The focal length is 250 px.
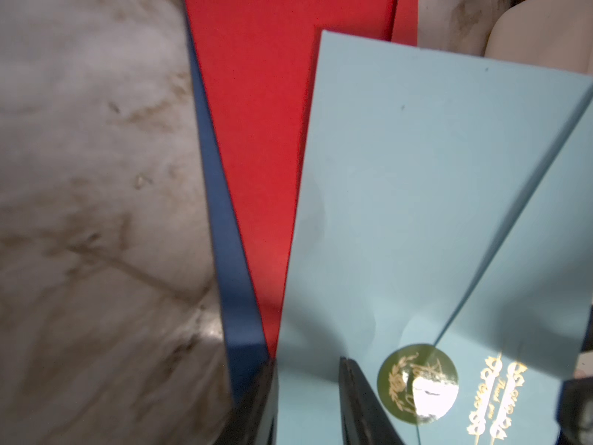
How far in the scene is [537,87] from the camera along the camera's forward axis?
7.9 cm

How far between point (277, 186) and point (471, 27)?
0.192m

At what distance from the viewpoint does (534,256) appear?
0.084 m

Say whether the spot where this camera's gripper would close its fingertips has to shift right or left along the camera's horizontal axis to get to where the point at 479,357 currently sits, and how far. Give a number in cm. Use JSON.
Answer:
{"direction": "right", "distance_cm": 6.4}

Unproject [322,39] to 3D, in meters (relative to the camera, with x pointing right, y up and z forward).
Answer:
(0.009, 0.058, 0.086)

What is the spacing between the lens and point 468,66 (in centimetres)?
8.2

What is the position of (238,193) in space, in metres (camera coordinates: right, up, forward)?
(-0.018, 0.008, 0.078)

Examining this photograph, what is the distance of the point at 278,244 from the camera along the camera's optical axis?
8.7 centimetres

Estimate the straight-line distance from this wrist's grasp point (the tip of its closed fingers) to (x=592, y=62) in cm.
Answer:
20.7

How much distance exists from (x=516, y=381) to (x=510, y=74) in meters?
0.104

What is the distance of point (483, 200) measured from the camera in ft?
0.276

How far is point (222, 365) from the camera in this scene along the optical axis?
0.083 meters

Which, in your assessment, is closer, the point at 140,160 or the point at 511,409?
the point at 140,160

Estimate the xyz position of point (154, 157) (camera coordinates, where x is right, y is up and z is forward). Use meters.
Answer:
(-0.037, 0.016, 0.067)

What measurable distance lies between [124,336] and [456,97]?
12.1cm

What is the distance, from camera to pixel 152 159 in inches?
2.64

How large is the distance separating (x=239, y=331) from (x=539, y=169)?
11.3 centimetres

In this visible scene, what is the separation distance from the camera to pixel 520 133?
80 mm

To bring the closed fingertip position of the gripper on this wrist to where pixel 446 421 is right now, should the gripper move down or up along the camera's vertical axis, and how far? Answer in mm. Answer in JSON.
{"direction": "down", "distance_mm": 18}

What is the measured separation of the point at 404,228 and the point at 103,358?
0.096 metres

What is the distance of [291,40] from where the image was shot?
8.2 centimetres

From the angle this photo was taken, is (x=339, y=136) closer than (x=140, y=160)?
No

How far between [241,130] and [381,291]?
0.235 feet

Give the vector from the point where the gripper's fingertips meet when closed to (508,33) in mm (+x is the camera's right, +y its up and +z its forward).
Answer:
(148, 181, 82)

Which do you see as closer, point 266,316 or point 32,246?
point 32,246
